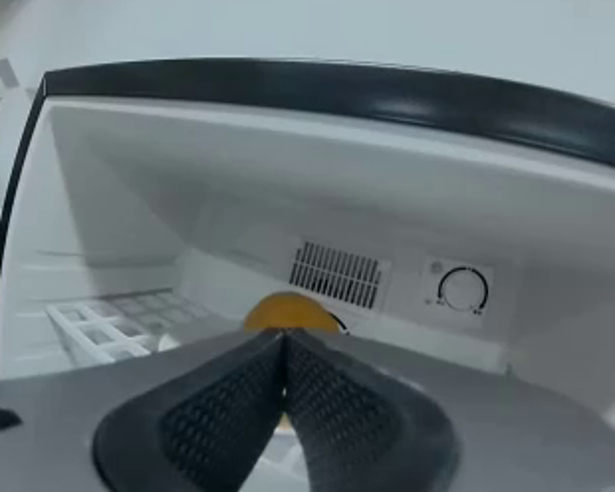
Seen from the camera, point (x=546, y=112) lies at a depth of 78 mm.
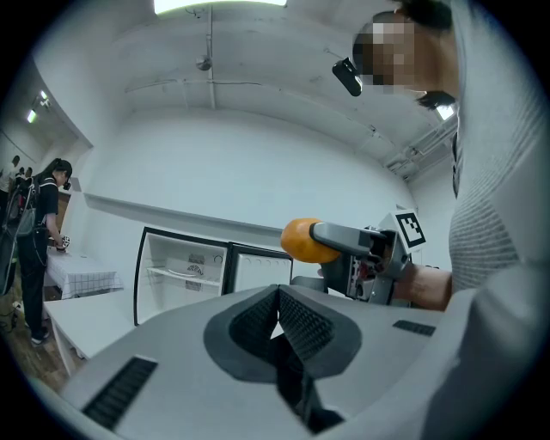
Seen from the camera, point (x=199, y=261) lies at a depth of 639 mm.
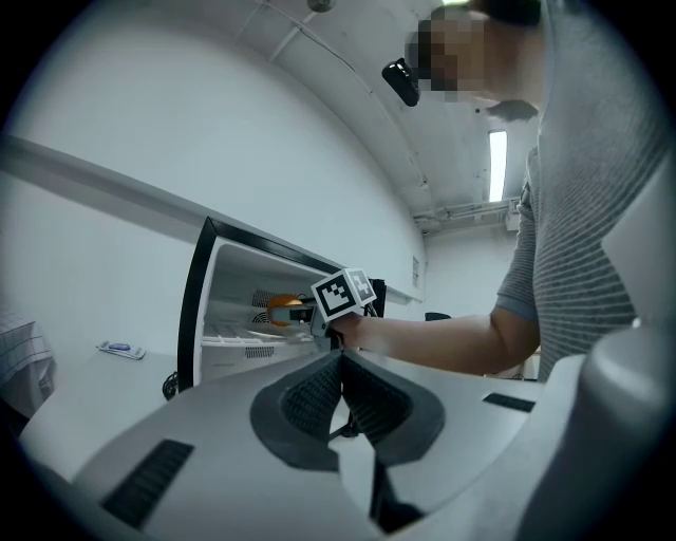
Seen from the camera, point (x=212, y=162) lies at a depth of 630 mm.
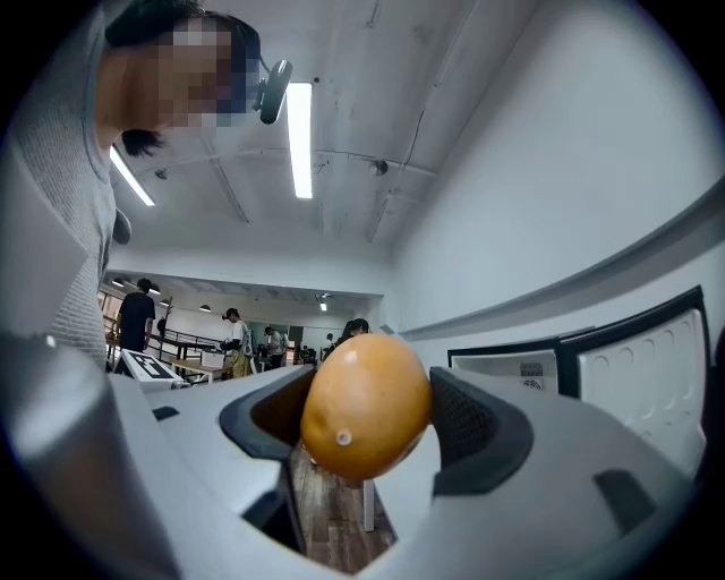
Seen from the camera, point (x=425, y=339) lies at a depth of 2141 mm.
